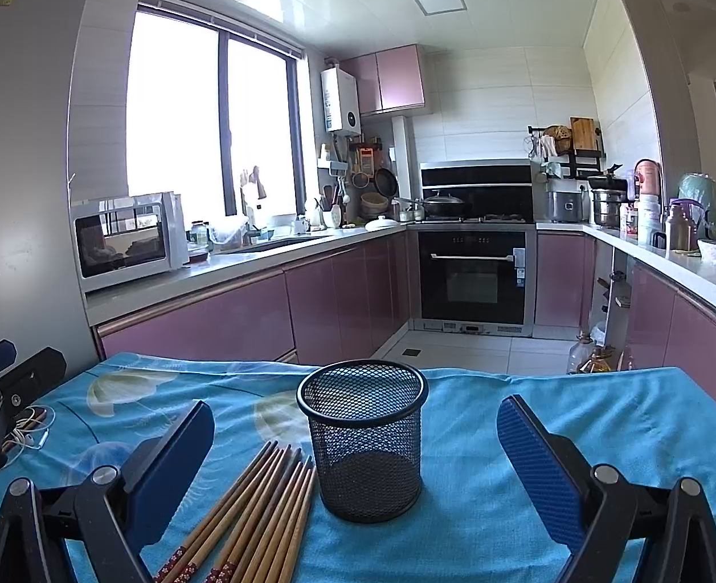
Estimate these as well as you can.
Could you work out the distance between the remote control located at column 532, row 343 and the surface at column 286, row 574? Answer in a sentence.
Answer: This image doesn't seem to have a remote control in it.
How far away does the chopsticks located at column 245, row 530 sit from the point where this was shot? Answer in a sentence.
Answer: Relative to the camera, the chopsticks located at column 245, row 530 sits at a depth of 20 cm.
